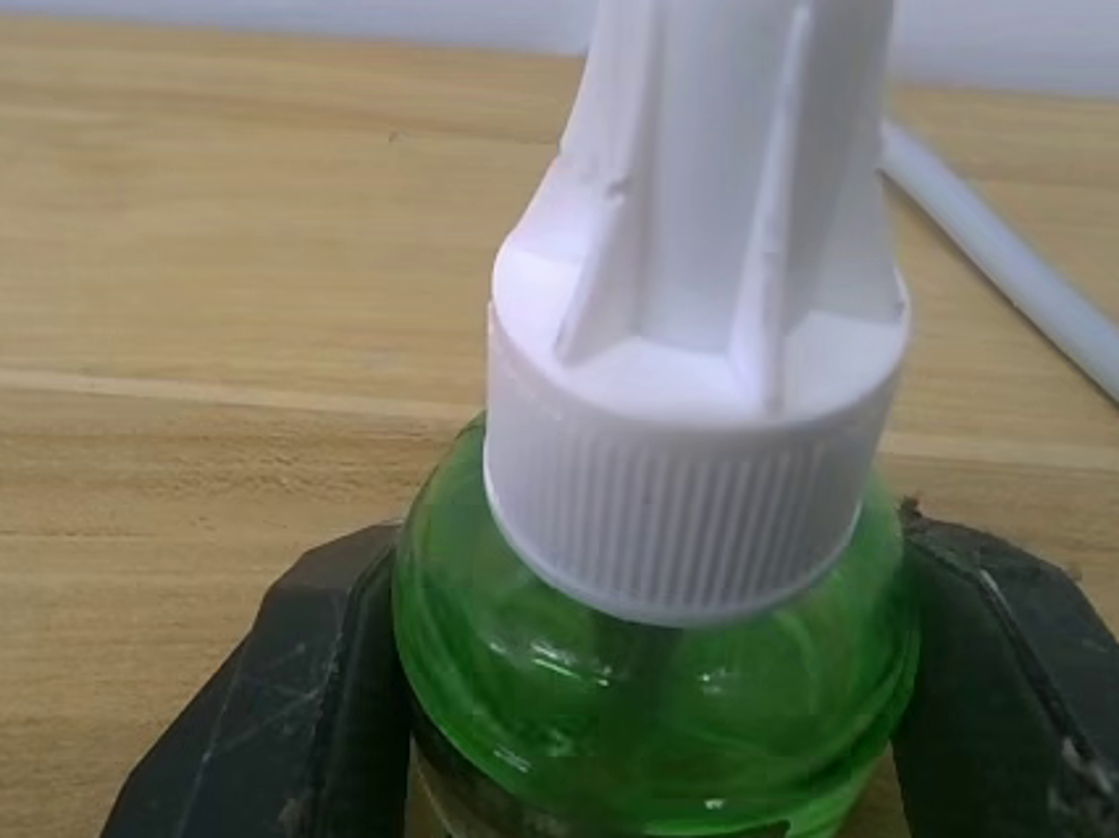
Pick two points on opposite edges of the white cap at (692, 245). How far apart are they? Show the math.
Physical span ≈ 2.2 cm
Edges: (507, 240), (891, 252)
Apparent span = sqrt((891 - 507)^2 + (252 - 240)^2) = 384 px
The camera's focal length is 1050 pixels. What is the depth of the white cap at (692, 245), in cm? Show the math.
Depth = focal length * physical span / apparent span = 1050 * 2.2 / 384 = 6.0 cm
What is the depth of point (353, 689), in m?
0.07
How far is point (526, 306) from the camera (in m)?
0.06
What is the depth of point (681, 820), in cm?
7.3
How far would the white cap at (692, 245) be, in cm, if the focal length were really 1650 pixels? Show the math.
Depth = focal length * physical span / apparent span = 1650 * 2.2 / 384 = 9.5 cm
